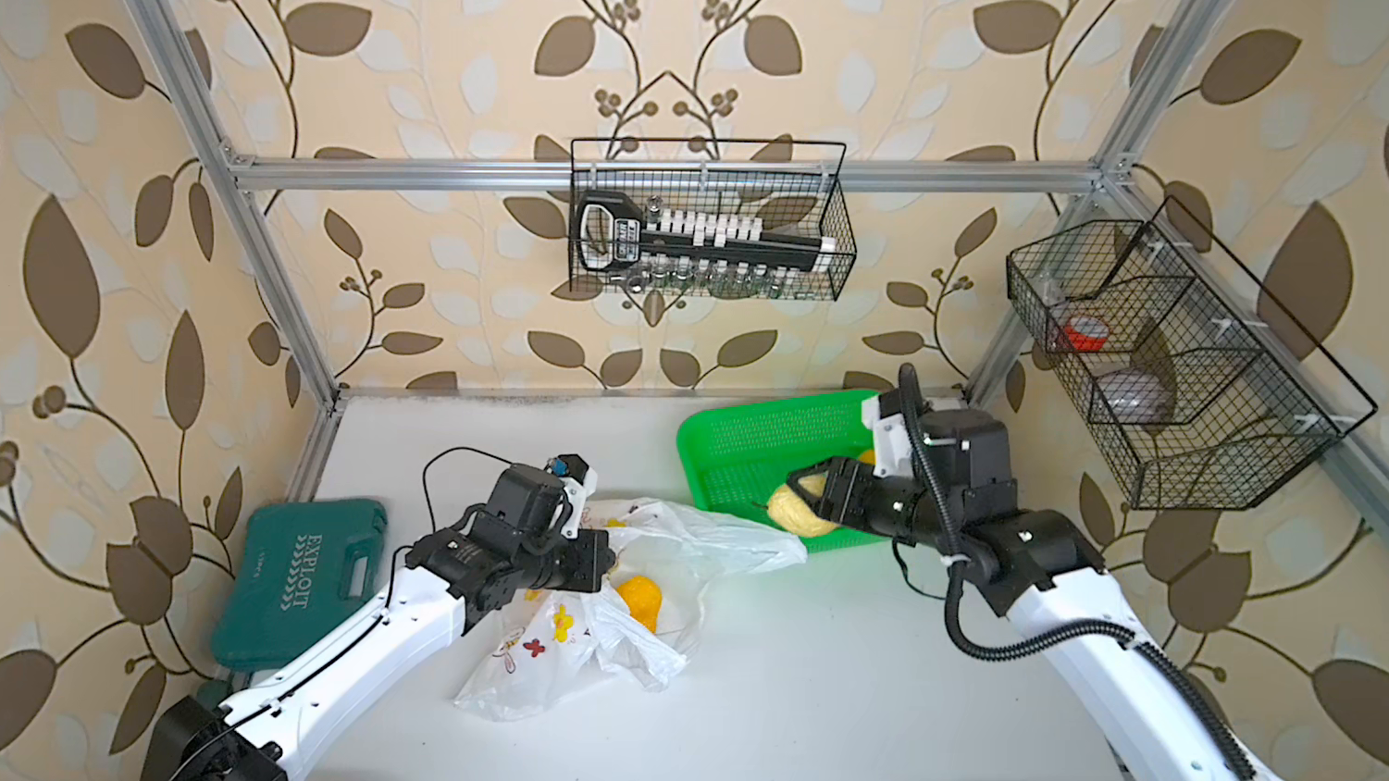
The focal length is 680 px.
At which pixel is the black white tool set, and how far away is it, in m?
(616, 230), 0.855 m
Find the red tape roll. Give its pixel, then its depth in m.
(1085, 333), 0.828 m
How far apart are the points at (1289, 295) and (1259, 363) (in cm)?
7.0
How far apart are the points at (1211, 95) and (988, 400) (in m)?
0.552
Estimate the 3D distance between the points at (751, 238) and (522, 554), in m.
0.484
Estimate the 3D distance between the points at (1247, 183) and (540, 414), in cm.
98.3
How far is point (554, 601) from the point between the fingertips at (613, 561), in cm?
8.4
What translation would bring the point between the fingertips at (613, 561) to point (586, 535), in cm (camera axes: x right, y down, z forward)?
-3.0, -4.1, -9.5
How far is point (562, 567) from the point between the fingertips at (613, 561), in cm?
12.9
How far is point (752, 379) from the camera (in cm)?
125.3
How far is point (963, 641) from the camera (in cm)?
50.0
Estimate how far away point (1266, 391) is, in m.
0.684
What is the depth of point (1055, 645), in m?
0.471
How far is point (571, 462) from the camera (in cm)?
74.8
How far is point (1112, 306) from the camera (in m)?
0.892
